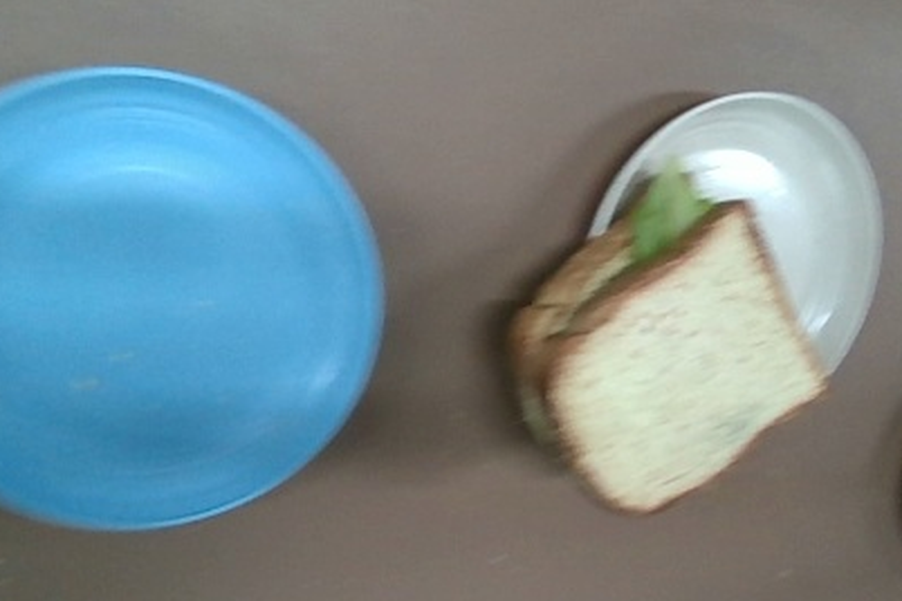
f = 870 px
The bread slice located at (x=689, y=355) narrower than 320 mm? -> yep
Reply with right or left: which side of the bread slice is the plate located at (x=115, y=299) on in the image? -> left
